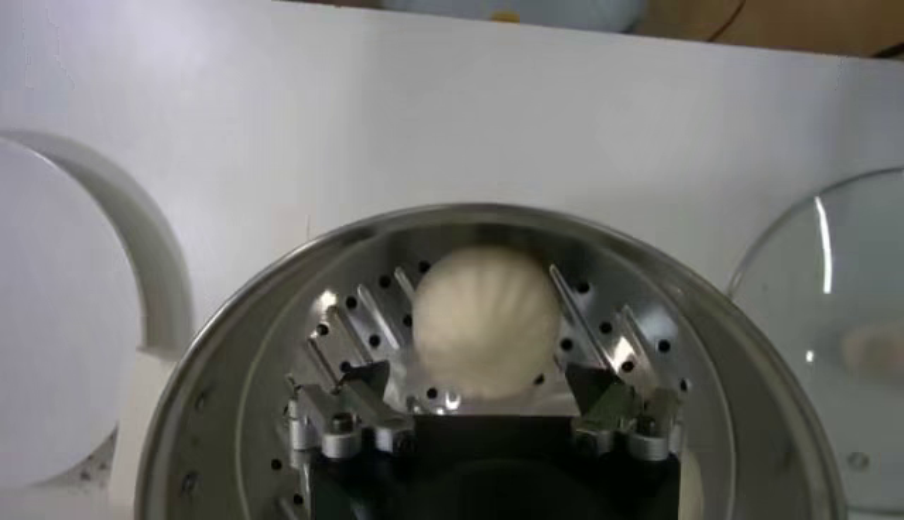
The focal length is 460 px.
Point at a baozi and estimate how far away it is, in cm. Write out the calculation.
Pixel: (485, 324)
Edge pixels: (413, 322), (561, 322)
Apparent size = 561 − 413 = 148 px
True size ≈ 7.2 cm
Depth = focal length × true size ÷ apparent size = 460 × 7.2 ÷ 148 = 22.4 cm
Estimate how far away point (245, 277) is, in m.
0.413
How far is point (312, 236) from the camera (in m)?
0.405
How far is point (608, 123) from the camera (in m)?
0.381
